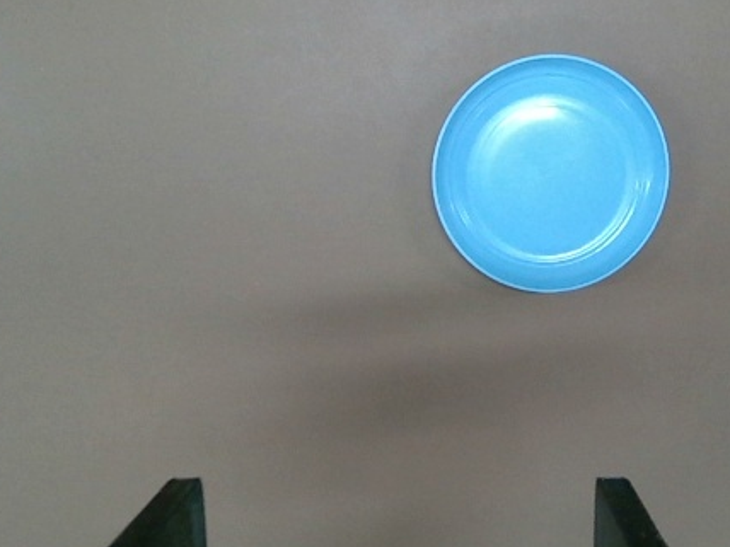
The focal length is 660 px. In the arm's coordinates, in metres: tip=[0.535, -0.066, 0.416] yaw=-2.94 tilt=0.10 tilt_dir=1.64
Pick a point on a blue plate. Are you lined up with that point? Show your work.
Blue plate: pixel (550, 174)
Spot straight below the gripper: (438, 226)
Gap right in the image ~ 0.096 m
Gap up in the image ~ 0.044 m
Image right, in the arm's axes = (cos(yaw), sin(yaw)) = (cos(-2.94), sin(-2.94)) = (-0.980, -0.200)
Image up, in the arm's axes = (-sin(yaw), cos(yaw)) = (0.200, -0.980)
Move = gap right * image right + gap up * image up = 0.096 * (-0.980, -0.200) + 0.044 * (0.200, -0.980) = (-0.085, -0.062) m
New position = tip + move = (0.535, -0.066) + (-0.085, -0.062) = (0.450, -0.128) m
Length of the move = sqrt((-0.085)**2 + (-0.062)**2) = 0.105 m
Lined up (within 0.02 m)? 0.105 >= 0.02, so no
